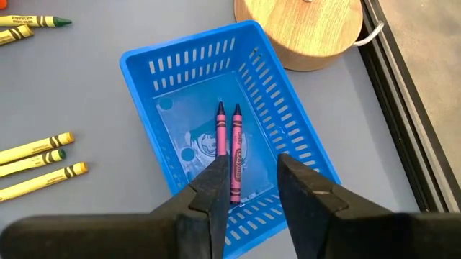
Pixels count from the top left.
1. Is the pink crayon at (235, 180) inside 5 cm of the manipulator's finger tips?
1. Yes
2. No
2
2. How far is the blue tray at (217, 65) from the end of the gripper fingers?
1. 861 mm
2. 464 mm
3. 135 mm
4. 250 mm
3
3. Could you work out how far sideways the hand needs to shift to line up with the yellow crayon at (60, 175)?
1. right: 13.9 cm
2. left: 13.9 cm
2
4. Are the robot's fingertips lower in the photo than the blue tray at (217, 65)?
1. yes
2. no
1
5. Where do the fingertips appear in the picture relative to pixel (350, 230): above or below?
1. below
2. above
2
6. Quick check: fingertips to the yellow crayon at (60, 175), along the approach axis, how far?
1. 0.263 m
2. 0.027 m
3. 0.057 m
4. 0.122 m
3
